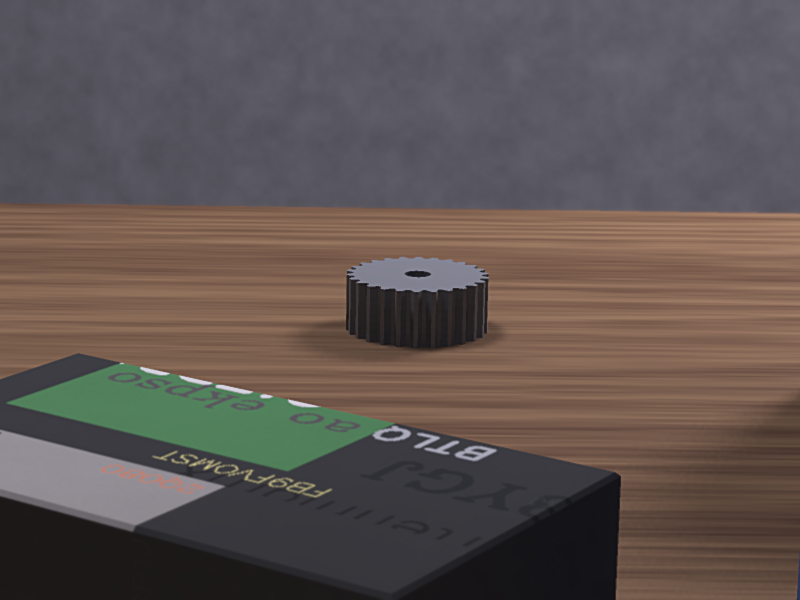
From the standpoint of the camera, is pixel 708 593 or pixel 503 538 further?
pixel 708 593

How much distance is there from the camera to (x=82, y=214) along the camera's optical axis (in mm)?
918

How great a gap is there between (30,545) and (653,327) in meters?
0.42

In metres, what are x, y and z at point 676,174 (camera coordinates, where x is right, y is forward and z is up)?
(0.413, 3.537, 0.188)

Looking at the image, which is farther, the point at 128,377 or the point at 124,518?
the point at 128,377

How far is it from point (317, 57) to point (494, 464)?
10.773 ft

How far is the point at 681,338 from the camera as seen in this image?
2.495ft

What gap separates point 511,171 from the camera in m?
3.61

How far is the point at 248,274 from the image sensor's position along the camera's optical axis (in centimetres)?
83.1

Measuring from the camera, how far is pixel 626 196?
3567 mm

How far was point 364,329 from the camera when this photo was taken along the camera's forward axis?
0.75 meters

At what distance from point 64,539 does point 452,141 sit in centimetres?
326.5

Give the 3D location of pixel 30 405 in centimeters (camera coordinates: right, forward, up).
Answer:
(-6.6, 42.4, -1.9)

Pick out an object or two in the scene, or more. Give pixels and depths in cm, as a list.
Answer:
- gear (417, 302): 74.0 cm

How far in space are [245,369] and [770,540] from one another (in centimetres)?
19.7

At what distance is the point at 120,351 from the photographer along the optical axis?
735 millimetres

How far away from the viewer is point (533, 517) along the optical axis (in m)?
0.37
